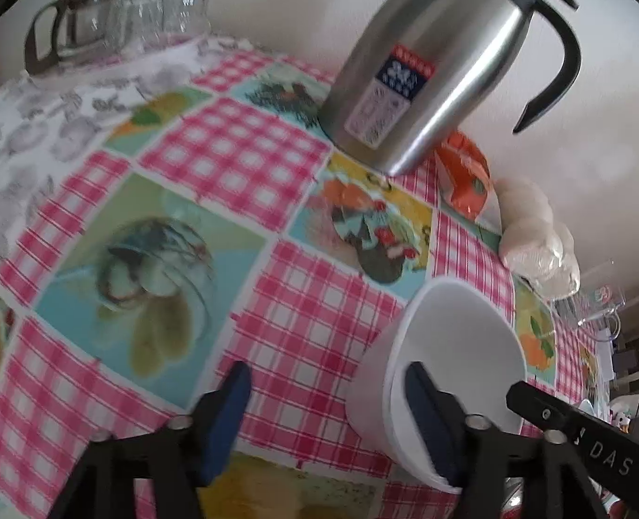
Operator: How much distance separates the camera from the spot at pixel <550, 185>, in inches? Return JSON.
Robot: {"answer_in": 14.8}
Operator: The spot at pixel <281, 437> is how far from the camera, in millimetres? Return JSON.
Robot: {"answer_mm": 129}
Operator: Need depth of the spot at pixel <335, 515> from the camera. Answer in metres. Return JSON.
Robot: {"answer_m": 0.115}
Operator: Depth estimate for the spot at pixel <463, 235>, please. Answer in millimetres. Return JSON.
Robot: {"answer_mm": 271}
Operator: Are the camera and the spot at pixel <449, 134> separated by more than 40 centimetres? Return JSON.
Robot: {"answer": false}
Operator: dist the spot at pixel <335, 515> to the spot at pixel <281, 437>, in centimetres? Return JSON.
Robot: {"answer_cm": 6.1}
